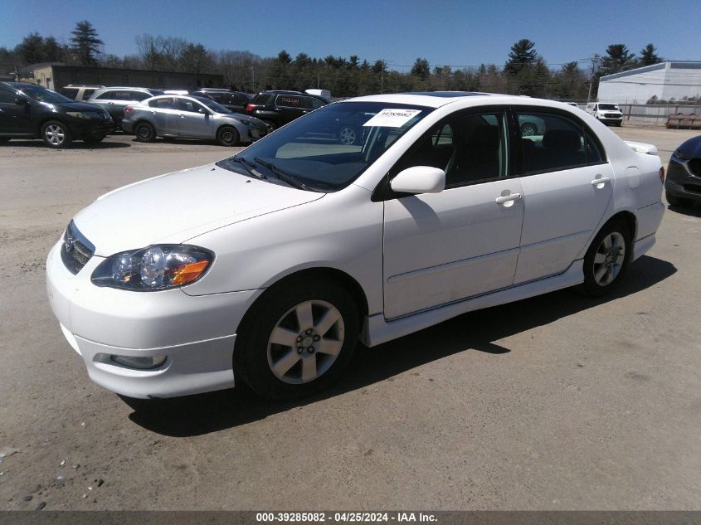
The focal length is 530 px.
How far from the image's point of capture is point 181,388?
2646 mm

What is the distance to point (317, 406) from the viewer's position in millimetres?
3045

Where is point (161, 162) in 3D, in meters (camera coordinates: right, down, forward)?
(-4.40, -2.32, 12.40)

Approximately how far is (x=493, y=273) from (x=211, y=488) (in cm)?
231

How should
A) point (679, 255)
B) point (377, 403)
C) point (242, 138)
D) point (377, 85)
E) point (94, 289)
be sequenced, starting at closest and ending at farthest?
point (94, 289) → point (377, 403) → point (679, 255) → point (242, 138) → point (377, 85)

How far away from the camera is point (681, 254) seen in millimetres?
6199

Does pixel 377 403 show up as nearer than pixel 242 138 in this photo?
Yes

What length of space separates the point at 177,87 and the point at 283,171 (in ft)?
206

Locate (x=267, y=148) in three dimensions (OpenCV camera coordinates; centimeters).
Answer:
(-63, -87, 403)

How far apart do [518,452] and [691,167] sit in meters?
6.80

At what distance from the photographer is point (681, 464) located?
263 centimetres

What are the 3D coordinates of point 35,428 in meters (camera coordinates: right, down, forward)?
(-1.64, 0.86, 2.77)

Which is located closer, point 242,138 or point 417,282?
point 417,282

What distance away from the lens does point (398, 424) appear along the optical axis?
2.88m

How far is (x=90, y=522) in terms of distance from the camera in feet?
7.18

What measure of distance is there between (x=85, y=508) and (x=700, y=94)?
245 feet

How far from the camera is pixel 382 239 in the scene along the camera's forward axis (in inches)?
122

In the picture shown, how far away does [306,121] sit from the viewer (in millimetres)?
4242

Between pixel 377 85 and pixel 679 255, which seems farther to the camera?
pixel 377 85

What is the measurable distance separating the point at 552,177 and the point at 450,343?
57.2 inches

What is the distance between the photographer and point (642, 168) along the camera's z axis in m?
4.68

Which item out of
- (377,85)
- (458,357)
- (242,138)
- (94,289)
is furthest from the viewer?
(377,85)

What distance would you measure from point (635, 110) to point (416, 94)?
177 feet
